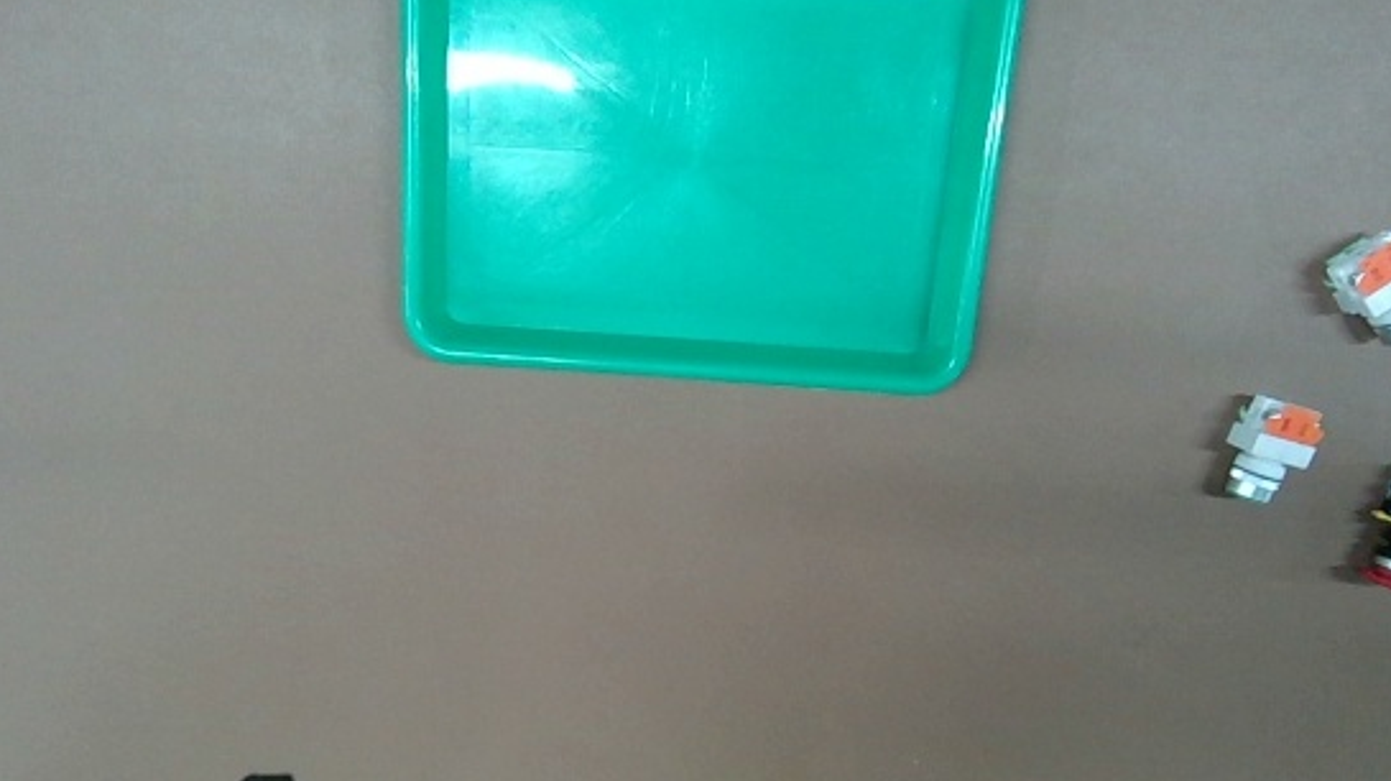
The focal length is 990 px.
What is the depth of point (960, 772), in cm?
69.5
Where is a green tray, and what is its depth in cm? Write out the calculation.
Pixel: (703, 139)
Edges: (408, 128), (996, 164)
Apparent span = sqrt((996 - 408)^2 + (164 - 128)^2) = 589 px
Physical span: about 33.3 cm
Distance = focal length * physical span / apparent span = 990 * 33.3 / 589 = 56.0 cm
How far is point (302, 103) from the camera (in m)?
0.578
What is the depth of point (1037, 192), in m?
0.582
